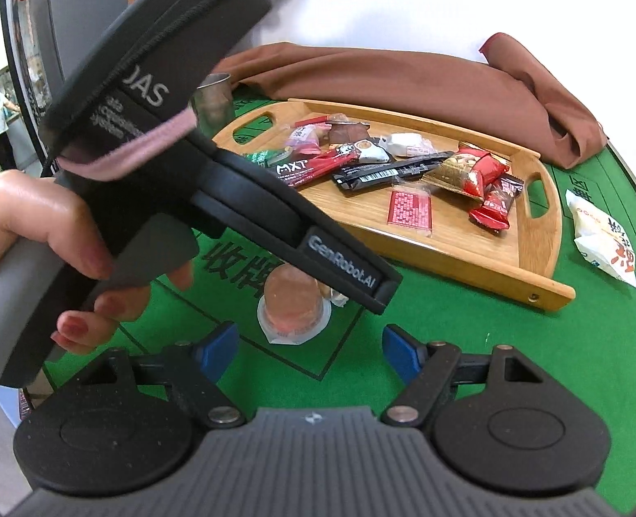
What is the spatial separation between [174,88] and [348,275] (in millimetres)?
83

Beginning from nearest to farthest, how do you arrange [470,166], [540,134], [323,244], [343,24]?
[323,244]
[470,166]
[540,134]
[343,24]

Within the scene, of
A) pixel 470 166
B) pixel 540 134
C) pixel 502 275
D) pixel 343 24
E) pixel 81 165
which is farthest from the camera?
pixel 343 24

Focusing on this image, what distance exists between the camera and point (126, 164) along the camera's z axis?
0.07 meters

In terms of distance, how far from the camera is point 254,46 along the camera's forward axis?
1.02m

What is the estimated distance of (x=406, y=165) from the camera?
27.8 cm

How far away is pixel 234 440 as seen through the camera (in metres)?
0.05

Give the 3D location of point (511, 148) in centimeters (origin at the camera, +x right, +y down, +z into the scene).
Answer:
(25.2, -14.2, 32.1)

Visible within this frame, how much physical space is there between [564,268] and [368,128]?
0.27m

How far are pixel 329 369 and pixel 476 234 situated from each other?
0.535 feet

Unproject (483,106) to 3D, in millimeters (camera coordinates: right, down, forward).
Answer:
(254, -231, 376)

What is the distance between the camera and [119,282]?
0.316 feet

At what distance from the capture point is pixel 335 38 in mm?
858

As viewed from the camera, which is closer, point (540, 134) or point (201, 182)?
point (201, 182)

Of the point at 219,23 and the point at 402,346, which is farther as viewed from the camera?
the point at 402,346

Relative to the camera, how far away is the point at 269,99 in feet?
1.73

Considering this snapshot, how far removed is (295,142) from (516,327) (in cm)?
26.9

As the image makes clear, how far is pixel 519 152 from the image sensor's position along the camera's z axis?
31.4cm

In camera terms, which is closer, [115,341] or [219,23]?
[219,23]

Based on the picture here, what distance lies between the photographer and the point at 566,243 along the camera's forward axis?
0.756 feet

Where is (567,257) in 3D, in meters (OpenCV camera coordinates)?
(0.238, 0.000, 0.219)

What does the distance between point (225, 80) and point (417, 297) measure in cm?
36.1

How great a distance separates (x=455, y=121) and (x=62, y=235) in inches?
18.27
